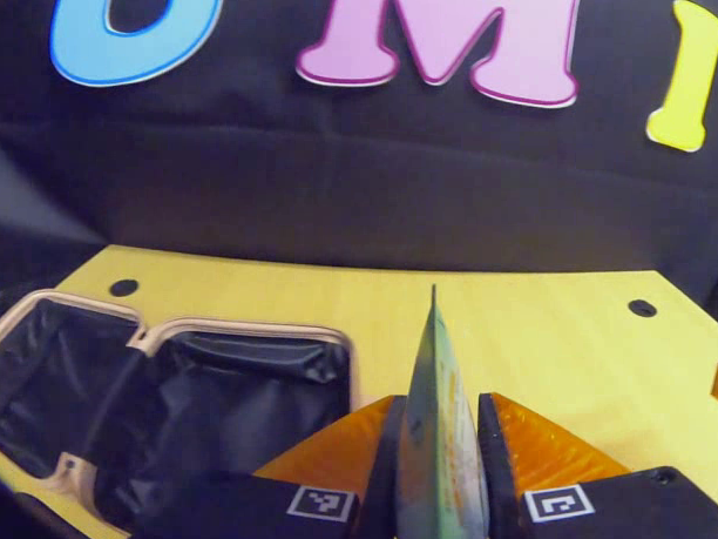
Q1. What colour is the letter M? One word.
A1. Pink

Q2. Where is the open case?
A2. The open case is on the left side of the table.

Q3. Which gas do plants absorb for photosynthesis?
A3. Carbon dioxide

Q4. Who is nearer to the camera, the counter near (x=584, y=347) or the suitcase near (x=163, y=392)?
A4. suitcase

Q5. Compared to point (x=337, y=411), how much farther from the lens is point (x=557, y=244) (inches)?
A5. 7.8

Q6. please estimate depth for point (x=367, y=15)
I need it in inches.
A6. 13.4

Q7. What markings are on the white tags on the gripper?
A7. Black square marker patterns

Q8. distance camera point (x=438, y=109)
I need it in inches.
A8. 16.4

